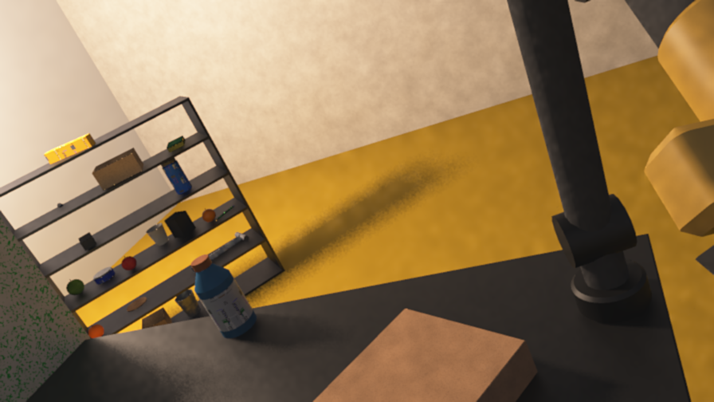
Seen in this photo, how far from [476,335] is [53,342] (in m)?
0.88

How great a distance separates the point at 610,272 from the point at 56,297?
102.3cm

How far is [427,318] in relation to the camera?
2.294ft

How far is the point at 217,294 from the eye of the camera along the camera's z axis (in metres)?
0.92

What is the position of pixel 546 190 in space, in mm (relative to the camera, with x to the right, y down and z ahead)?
(760, -43, 2349)

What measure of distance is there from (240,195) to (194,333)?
156.1 cm

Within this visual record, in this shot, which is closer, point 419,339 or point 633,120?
point 419,339

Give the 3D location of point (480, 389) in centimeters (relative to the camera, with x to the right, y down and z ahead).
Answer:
(12.0, 18.2, 56.5)

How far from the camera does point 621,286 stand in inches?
24.55

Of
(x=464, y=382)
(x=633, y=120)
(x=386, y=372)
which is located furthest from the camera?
(x=633, y=120)

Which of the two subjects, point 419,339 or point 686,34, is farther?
point 419,339

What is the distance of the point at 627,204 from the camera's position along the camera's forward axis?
6.653 feet

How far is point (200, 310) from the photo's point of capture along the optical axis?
105.25 inches

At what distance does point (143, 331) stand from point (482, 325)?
690 mm

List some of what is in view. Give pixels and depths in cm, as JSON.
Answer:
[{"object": "bottle", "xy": [222, 297], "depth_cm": 91.9}]

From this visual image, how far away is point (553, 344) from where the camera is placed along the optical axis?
641 mm

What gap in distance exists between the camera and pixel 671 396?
0.53 m

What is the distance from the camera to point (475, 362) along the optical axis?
1.971 feet
